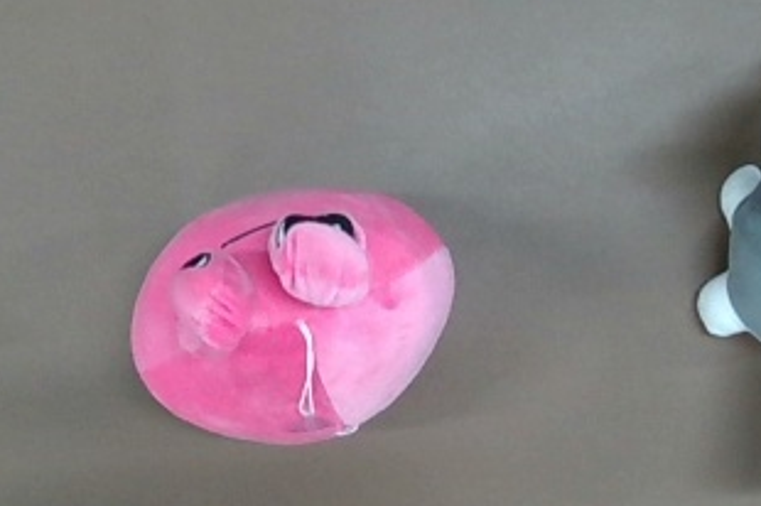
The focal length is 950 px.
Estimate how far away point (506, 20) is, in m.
0.627
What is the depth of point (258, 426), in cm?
53.5
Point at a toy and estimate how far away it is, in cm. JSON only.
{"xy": [290, 313], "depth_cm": 47.7}
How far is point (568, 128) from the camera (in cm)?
62.9
